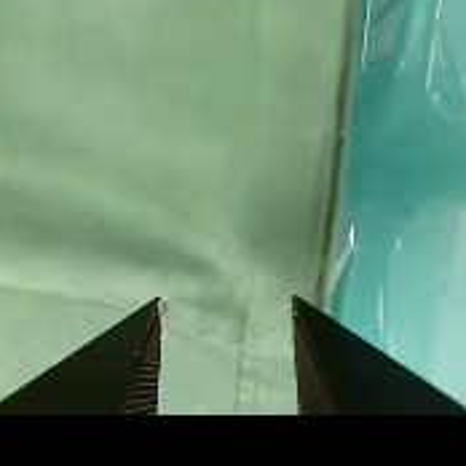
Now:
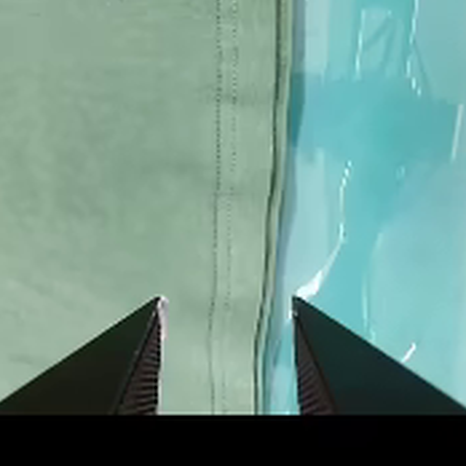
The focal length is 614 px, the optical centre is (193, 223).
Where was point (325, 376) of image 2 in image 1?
on the gripper
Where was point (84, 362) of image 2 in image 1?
on the gripper
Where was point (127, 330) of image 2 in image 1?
on the gripper
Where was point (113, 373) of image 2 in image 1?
on the gripper
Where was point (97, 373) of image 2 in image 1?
on the gripper
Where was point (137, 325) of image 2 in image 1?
on the gripper
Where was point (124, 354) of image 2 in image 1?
on the gripper
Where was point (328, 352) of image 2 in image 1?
on the gripper
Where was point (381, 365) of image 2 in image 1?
on the gripper
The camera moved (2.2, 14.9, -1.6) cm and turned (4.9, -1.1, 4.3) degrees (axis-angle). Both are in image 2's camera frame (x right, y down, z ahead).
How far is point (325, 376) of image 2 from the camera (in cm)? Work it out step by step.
Match in image 1: it moves with the camera, so can't triangulate
Depth by eye ~ 13.1 cm
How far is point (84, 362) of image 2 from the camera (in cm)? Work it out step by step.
Match in image 1: it moves with the camera, so can't triangulate
Depth by eye ~ 12.3 cm
